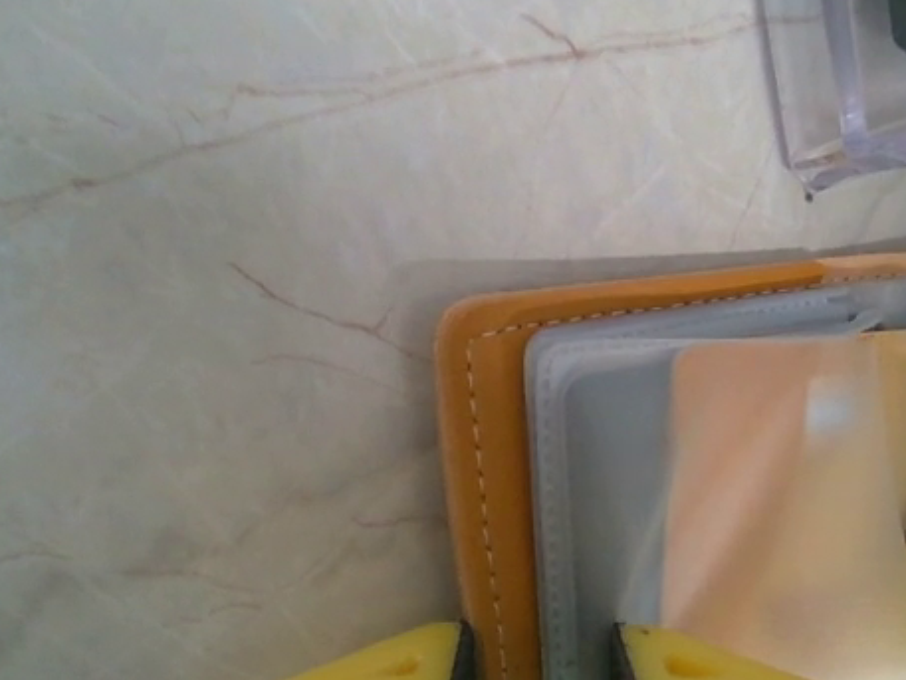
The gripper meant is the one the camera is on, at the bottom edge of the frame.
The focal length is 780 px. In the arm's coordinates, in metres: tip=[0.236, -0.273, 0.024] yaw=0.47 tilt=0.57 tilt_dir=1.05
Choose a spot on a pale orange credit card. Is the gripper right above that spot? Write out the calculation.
Pale orange credit card: pixel (788, 470)
Going straight down, the gripper lands at: (544, 667)
Offset right in the picture: about 0.033 m
Offset up in the picture: about 0.021 m
Picture right, in the arm's axes = (cos(yaw), sin(yaw)) = (cos(0.47), sin(0.47)) = (0.892, 0.453)
Picture up, in the arm's axes = (-sin(yaw), cos(yaw)) = (-0.453, 0.892)
Move = offset right * picture right + offset up * picture up = 0.033 * (0.892, 0.453) + 0.021 * (-0.453, 0.892) = (0.020, 0.034) m
Goal = tip + move = (0.236, -0.273) + (0.020, 0.034) = (0.256, -0.239) m
Distance to move = sqrt(0.020^2 + 0.034^2) = 0.039 m
Lined up (within 0.02 m)? 0.039 >= 0.02, so no
